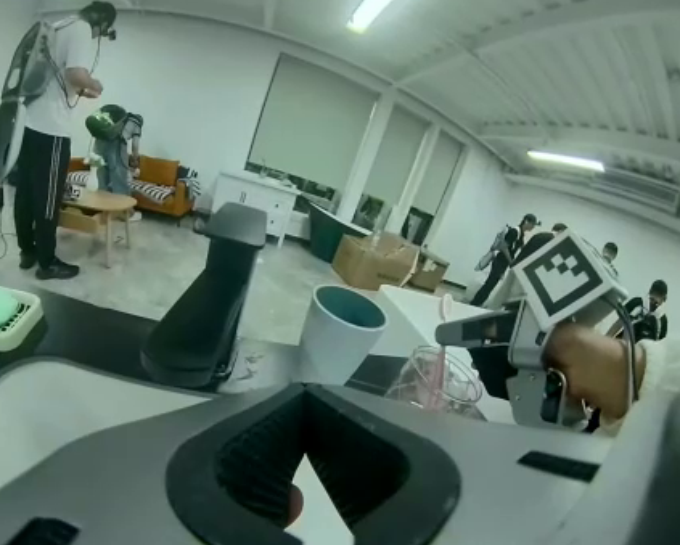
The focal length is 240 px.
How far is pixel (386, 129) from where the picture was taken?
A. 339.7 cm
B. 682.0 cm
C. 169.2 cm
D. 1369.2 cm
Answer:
A
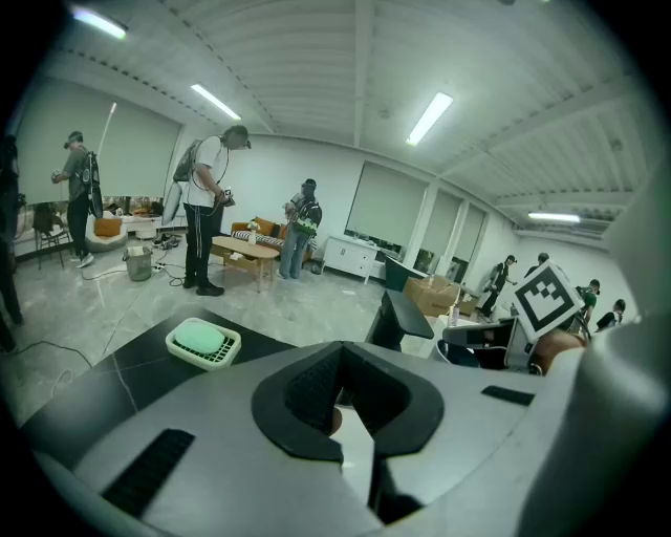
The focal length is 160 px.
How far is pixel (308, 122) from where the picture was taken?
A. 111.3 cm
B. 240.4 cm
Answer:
B
